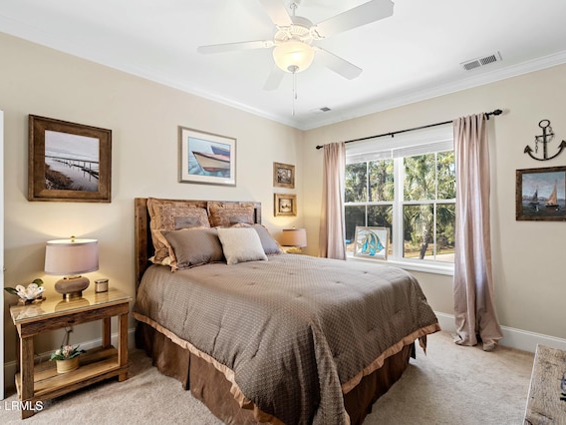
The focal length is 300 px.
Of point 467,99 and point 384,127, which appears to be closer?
point 467,99

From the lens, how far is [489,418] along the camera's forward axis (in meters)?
1.91

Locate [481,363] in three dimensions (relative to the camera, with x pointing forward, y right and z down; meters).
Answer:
(2.63, 1.73, 1.32)

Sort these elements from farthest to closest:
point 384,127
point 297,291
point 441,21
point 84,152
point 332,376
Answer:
point 384,127 > point 84,152 > point 441,21 > point 297,291 > point 332,376

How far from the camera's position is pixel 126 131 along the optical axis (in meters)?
2.93

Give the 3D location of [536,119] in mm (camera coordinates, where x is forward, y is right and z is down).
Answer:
(2842, 2393, -880)

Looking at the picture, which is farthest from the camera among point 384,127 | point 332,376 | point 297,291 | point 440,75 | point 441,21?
point 384,127

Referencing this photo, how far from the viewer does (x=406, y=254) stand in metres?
3.83

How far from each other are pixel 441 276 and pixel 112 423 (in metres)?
3.32

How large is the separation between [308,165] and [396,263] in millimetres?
1996

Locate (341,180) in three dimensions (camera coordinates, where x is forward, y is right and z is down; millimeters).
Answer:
(4271, 824, -459)

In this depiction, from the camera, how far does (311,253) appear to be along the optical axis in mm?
4733

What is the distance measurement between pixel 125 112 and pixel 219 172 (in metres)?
1.19

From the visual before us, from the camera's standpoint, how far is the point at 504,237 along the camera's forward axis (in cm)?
301

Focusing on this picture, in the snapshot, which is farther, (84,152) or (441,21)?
(84,152)

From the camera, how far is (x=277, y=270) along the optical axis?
2.50 metres

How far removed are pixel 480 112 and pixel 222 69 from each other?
8.89ft

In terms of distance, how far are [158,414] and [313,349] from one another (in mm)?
1217

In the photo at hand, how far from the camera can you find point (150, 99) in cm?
311

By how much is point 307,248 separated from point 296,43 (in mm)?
3292

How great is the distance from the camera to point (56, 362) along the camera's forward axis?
2.27m

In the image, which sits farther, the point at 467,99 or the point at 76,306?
the point at 467,99

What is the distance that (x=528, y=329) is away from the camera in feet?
9.47
